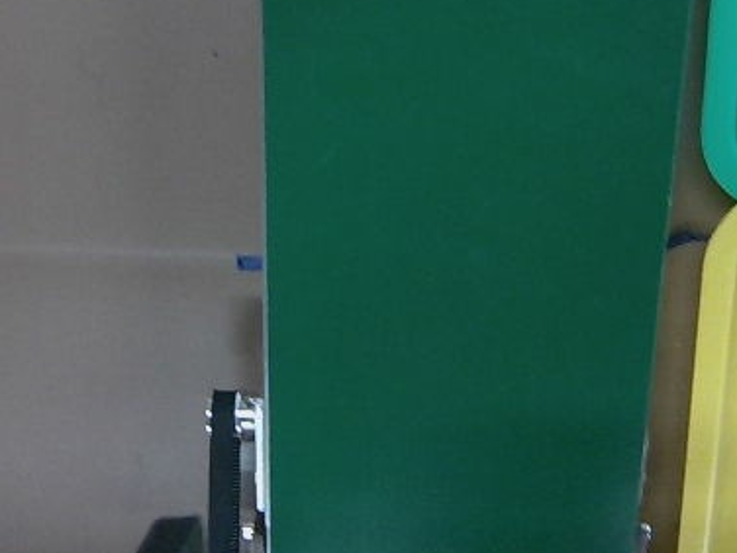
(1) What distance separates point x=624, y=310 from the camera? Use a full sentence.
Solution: The distance from the camera to point x=624, y=310 is 337 millimeters.
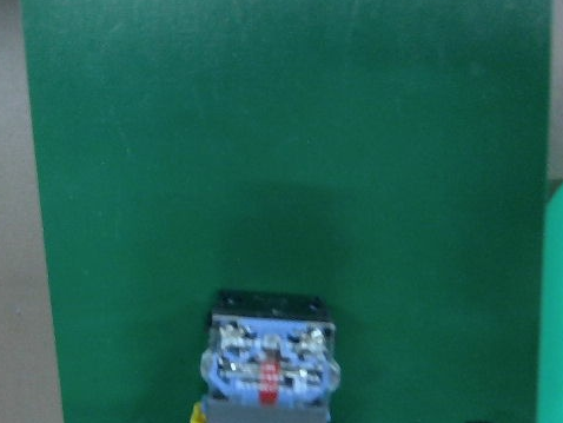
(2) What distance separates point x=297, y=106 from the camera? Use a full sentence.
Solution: The distance from the camera to point x=297, y=106 is 155 millimeters.
